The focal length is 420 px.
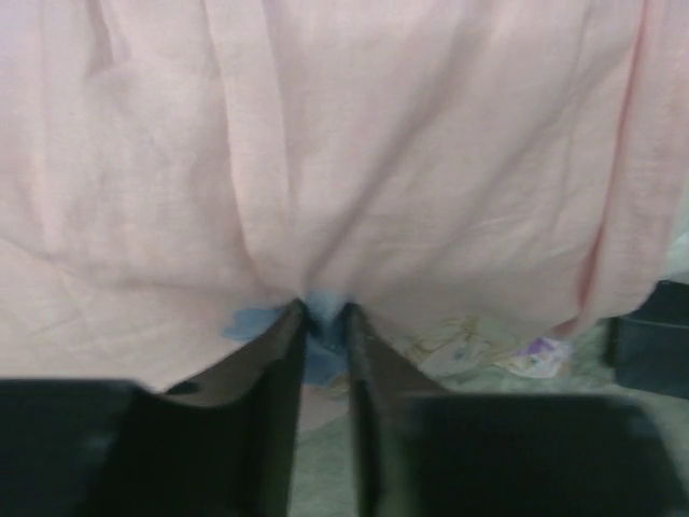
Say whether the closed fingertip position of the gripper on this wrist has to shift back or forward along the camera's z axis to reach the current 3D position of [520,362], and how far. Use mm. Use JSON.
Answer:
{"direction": "forward", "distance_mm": 187}

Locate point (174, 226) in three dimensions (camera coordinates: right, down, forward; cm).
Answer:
(-5.1, -1.1, 12.8)

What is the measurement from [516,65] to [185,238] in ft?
0.354

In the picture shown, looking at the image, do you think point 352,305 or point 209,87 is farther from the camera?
point 352,305

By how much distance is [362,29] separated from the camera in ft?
0.362

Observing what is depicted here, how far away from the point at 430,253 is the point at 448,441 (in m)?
0.113

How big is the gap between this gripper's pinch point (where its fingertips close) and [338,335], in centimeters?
1.0

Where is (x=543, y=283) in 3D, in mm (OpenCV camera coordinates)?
(74, 8, 155)

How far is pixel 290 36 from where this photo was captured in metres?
0.111

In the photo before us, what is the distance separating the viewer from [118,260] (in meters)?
0.134

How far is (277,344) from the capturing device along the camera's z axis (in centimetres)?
10.2

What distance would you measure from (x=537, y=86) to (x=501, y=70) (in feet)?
0.038

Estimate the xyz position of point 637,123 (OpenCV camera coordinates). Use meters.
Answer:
(0.091, -0.043, 0.129)

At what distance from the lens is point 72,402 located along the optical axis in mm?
33

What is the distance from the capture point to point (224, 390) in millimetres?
74

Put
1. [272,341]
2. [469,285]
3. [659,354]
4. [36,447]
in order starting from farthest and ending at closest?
[659,354] > [469,285] > [272,341] > [36,447]

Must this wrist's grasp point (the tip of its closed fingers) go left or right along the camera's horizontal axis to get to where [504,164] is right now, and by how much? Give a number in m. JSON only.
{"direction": "right", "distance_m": 0.056}

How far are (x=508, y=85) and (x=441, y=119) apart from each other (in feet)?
0.066

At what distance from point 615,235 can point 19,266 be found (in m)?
0.206

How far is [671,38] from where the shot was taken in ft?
0.386

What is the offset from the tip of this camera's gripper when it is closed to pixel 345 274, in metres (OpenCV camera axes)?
(0.007, -0.013, -0.009)

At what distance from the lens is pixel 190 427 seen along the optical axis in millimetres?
46

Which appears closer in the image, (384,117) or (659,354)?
(384,117)

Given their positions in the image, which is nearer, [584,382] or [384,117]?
[384,117]

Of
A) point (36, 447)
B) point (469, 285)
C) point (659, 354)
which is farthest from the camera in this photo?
point (659, 354)

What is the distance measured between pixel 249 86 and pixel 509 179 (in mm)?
84

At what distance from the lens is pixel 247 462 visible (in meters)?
0.063
